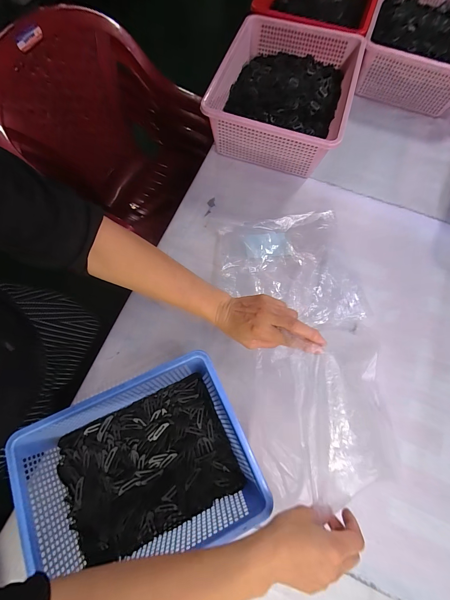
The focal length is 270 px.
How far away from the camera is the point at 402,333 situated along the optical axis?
537 millimetres

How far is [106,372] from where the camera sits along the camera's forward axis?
498 mm

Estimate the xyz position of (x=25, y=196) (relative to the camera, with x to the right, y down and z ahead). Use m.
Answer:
(-0.174, -0.091, 0.234)

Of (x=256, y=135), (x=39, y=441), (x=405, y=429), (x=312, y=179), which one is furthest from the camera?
(x=312, y=179)

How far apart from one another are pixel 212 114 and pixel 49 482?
0.72 m

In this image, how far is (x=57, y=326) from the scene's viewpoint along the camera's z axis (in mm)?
511

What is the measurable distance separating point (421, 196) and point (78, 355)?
2.860ft

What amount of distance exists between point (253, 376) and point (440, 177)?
2.235ft

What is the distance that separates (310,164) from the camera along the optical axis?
61.3 centimetres

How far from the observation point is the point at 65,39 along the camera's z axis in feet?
2.12

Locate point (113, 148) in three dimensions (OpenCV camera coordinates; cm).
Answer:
(-33.1, -44.9, 80.0)

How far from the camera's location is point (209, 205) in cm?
63.5

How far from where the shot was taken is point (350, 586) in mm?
403

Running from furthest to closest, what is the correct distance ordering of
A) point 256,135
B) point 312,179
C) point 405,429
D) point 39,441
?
point 312,179
point 256,135
point 405,429
point 39,441

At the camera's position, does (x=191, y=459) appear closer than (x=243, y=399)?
Yes

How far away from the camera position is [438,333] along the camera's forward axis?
0.54 metres

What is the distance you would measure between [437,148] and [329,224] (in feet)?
1.41

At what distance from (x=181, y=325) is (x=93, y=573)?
35.3cm

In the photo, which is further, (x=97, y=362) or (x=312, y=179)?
(x=312, y=179)

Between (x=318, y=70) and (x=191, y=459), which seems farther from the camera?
(x=318, y=70)

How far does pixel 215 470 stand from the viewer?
0.43 metres

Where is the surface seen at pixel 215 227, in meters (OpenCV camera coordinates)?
(-0.022, -0.162, 0.601)

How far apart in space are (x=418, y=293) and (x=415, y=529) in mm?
417
